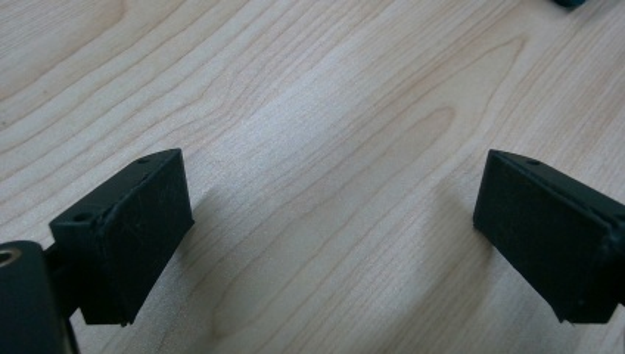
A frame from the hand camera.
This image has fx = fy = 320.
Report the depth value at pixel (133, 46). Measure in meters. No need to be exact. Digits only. 0.12
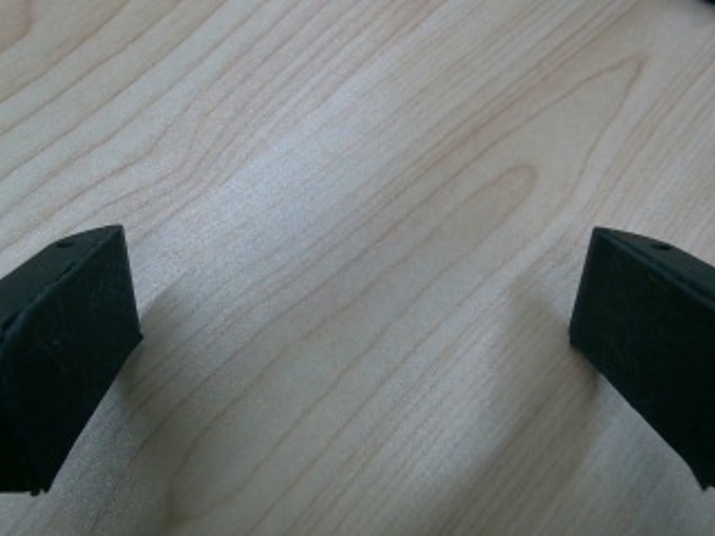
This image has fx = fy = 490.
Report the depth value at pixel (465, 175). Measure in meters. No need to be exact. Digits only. 0.11
